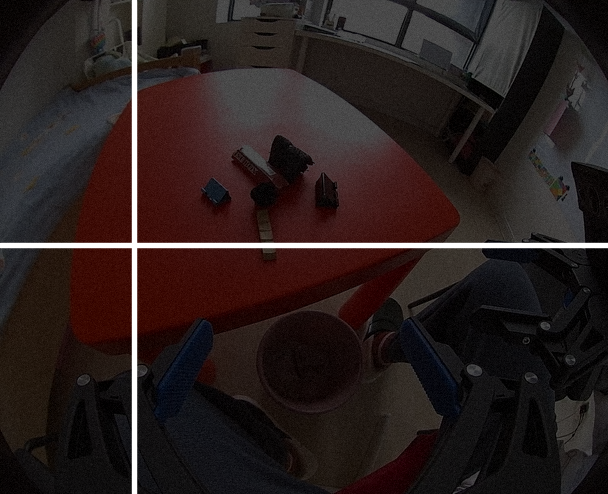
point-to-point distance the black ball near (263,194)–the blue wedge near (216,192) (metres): 0.05
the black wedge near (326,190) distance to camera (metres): 0.25
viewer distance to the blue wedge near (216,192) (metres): 0.23
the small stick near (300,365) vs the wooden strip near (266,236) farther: small stick
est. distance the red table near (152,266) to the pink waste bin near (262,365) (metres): 0.29
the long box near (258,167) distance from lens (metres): 0.25
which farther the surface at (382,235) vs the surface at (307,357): surface at (307,357)
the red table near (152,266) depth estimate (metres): 0.18
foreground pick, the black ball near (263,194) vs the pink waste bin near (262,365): black ball
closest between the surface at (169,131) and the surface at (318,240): surface at (318,240)
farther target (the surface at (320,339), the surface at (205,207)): surface at (320,339)
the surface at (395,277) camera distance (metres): 0.44
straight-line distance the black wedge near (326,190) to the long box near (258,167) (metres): 0.08
